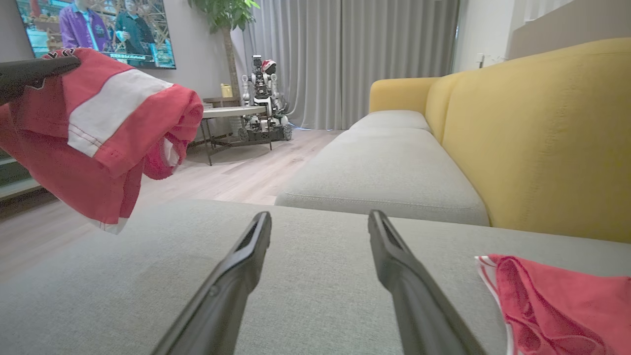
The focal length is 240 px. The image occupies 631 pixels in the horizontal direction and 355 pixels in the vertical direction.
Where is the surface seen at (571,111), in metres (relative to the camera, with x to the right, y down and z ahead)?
(0.440, -0.150, 0.399)

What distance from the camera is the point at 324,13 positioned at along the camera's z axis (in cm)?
328.6

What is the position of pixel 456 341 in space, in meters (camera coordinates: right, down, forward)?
(0.033, 0.034, 0.056)

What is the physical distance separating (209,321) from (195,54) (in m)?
3.61

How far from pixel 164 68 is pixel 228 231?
114.27 inches

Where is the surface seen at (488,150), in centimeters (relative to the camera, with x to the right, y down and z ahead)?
(47.4, -13.2, 66.0)

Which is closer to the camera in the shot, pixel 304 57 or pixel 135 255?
pixel 135 255

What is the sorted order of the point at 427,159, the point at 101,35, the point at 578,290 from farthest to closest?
the point at 101,35 → the point at 427,159 → the point at 578,290

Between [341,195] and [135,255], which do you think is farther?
[341,195]

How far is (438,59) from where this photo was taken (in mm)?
3051

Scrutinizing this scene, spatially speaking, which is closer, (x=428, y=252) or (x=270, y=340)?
(x=270, y=340)

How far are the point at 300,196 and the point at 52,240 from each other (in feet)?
4.48

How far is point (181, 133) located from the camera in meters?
0.29

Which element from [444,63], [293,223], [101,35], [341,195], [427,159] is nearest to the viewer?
[293,223]

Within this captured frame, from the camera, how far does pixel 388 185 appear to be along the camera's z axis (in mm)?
644

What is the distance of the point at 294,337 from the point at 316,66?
155.40 inches

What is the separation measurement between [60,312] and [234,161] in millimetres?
2116

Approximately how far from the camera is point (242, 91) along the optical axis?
333.9 cm

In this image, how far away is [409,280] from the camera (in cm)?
7.4

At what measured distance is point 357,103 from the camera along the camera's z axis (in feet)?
11.79

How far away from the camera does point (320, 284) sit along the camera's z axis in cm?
28.4

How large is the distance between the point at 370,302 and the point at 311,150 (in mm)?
2448

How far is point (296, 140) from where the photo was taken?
3.15m
